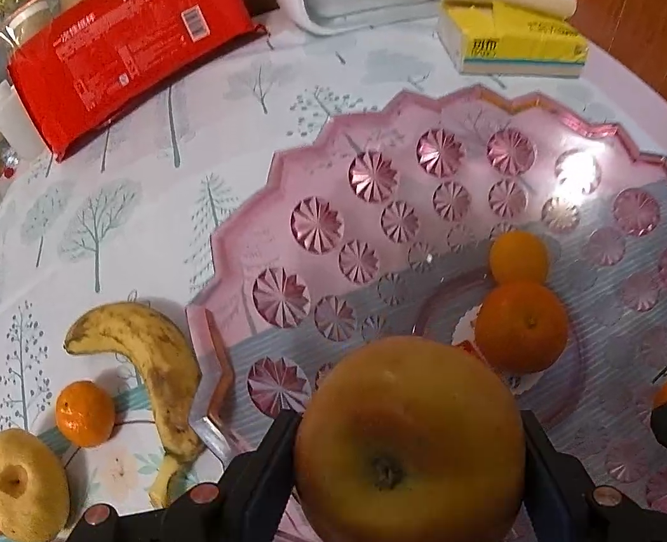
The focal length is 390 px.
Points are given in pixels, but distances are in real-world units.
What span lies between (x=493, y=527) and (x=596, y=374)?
146mm

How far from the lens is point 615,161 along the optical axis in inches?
7.18

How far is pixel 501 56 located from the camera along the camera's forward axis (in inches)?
12.09

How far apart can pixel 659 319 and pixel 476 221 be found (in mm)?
123

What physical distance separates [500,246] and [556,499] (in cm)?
15.4

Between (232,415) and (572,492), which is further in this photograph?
(232,415)

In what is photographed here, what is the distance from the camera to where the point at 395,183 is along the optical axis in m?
0.215

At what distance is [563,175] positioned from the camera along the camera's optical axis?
20.1 centimetres

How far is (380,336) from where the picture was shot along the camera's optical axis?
0.652 ft

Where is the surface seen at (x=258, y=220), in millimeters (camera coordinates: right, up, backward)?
(-36, 24, -182)

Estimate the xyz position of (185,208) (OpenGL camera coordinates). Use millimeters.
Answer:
(-117, 50, -288)

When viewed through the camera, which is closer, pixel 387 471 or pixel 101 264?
pixel 387 471

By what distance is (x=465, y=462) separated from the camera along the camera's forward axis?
0.073 metres

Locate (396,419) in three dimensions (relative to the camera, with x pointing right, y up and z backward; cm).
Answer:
(1.3, -3.2, -7.9)

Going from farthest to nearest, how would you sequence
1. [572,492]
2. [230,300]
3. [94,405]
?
[94,405] → [230,300] → [572,492]

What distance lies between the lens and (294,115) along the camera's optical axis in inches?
12.84

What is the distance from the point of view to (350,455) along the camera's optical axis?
3.19 inches

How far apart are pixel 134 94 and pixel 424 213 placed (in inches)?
14.68

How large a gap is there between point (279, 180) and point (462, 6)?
0.293 metres

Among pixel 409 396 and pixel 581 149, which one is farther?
pixel 581 149

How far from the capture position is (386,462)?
0.078 meters

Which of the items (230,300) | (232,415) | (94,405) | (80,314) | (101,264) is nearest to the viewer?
(232,415)

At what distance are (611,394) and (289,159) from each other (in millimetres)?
209
